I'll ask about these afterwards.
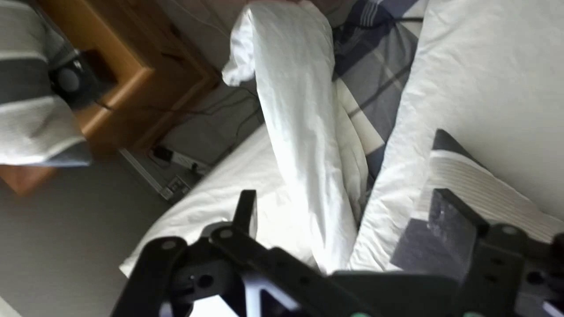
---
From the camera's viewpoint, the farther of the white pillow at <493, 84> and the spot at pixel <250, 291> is the white pillow at <493, 84>.
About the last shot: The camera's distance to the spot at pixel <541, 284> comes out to 4.5 in.
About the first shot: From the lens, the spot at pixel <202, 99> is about 46.2 in away.
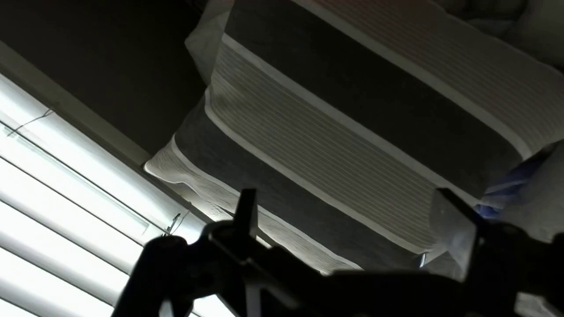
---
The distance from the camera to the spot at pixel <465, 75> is 11.4 in.
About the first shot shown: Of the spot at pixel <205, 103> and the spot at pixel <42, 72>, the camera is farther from the spot at pixel <205, 103>.
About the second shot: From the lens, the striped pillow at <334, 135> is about 13.4 in away.
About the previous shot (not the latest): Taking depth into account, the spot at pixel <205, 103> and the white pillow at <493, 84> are 37.4 in apart.
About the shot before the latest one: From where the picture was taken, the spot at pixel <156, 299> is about 3.3 in away.
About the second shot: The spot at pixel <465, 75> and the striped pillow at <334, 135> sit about 5.1 in from each other.
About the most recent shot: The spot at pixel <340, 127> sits 13.2 in from the camera.
